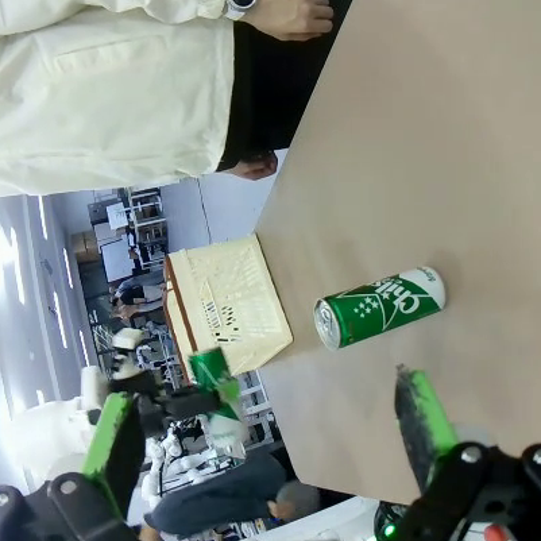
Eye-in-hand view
What is the true length of the can at (350,316), not its size in pixels in centimeters? Round it. Answer in JSON. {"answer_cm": 14}
Exceeds 8 cm in width: the can at (350,316)? Answer in JSON. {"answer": false}
How far does the camera sit from the can at (350,316) in centimeters? Round it. Answer in JSON. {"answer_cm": 45}
Give me the depth of the basket. Measure in centimeters. Round it. Answer in JSON. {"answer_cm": 98}
Between the can at (350,316) and the basket at (224,305), what's the distance in centimeters? Round it. Answer in JSON. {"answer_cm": 56}
